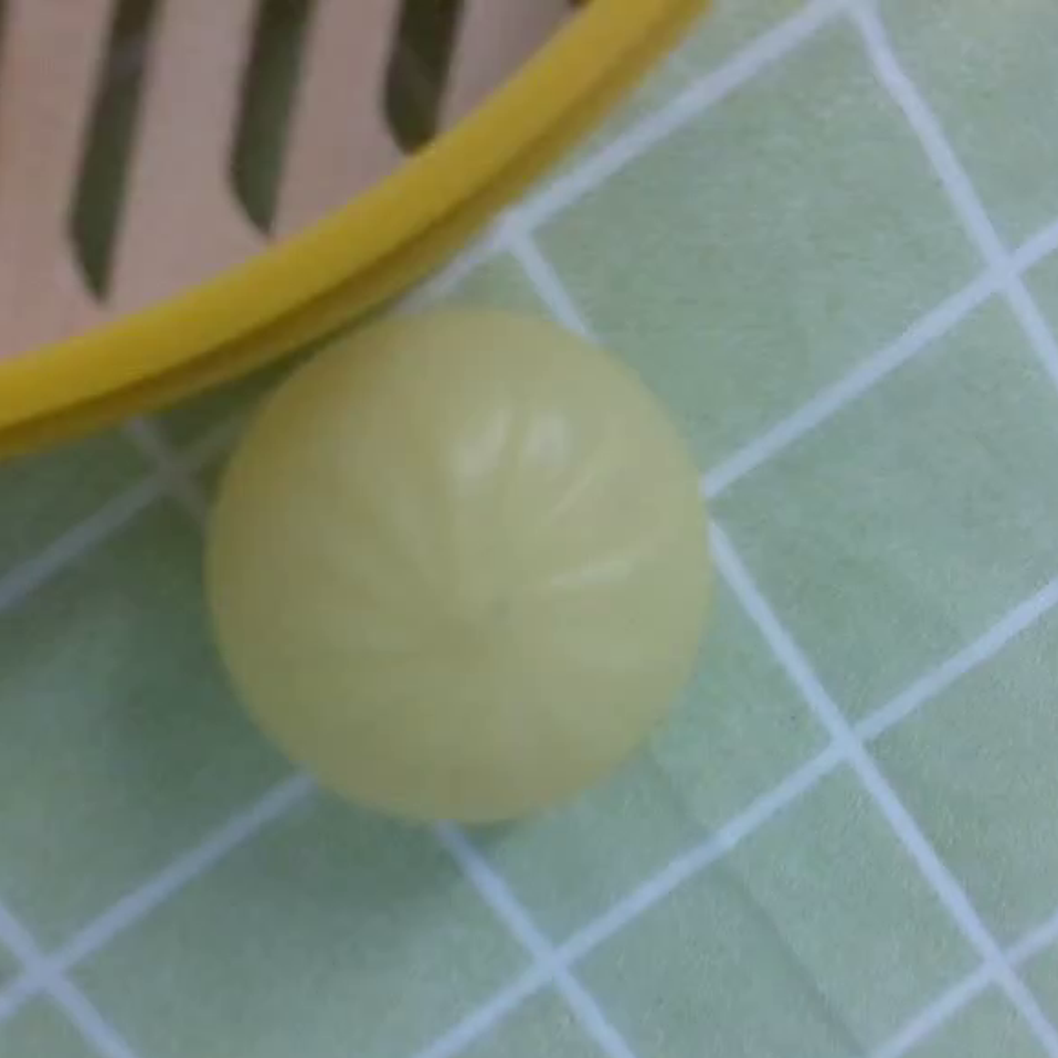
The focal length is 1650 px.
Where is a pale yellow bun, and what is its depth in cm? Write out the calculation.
Location: (457, 563)
Edges: (297, 370), (623, 760)
Apparent size = sqrt((623 - 297)^2 + (760 - 370)^2) = 508 px
Physical size: about 5.3 cm
Distance = focal length * physical size / apparent size = 1650 * 5.3 / 508 = 17.2 cm
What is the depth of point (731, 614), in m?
0.21
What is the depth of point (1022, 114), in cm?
20.2
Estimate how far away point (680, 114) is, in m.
0.20
